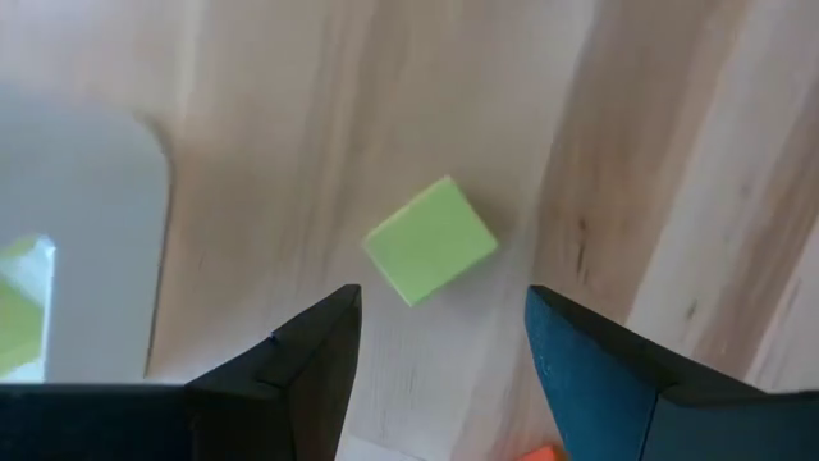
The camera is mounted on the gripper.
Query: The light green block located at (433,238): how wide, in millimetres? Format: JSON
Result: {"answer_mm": 36}
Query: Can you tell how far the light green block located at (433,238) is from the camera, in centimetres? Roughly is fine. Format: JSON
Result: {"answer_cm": 14}
